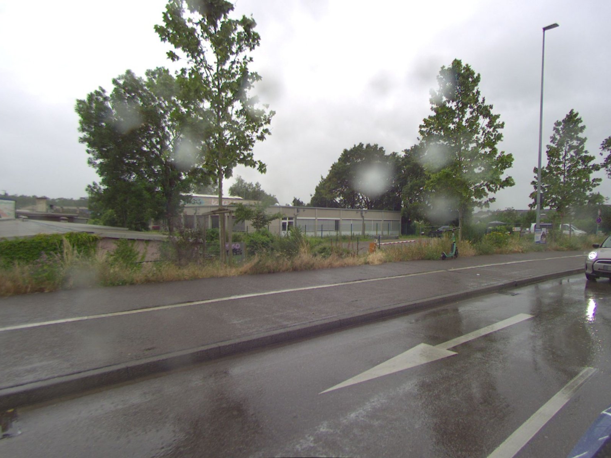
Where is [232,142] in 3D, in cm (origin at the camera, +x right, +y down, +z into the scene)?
(-203, -232, 1056)

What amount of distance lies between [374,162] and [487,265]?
63722mm

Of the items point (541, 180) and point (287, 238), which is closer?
point (287, 238)

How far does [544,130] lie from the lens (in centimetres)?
2104

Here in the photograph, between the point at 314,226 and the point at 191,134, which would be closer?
the point at 191,134

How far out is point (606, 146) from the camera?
4957 centimetres

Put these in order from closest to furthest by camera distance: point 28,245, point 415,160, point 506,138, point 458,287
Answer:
1. point 458,287
2. point 28,245
3. point 506,138
4. point 415,160

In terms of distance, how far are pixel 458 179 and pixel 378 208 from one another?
54.4m

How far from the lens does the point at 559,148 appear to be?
25.2 meters

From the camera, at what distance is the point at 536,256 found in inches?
657

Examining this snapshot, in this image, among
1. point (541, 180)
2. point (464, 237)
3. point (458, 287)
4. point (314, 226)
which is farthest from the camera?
point (314, 226)

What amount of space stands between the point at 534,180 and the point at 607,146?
35.4 m

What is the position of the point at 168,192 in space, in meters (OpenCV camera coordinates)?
(-11.97, -3.07, 33.18)

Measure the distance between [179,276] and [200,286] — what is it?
1205mm

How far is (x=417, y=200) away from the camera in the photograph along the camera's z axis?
2276 inches

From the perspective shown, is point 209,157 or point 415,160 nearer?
point 209,157

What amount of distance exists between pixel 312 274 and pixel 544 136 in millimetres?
18657

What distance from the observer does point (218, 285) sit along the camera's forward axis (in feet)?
25.6

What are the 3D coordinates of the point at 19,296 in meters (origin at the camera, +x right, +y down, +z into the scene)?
(-4.75, 1.08, 6.37)

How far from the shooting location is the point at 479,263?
13.3 metres

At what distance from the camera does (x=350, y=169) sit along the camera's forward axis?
70989mm

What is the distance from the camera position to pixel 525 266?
12.8 meters

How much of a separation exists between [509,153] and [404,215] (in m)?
53.1
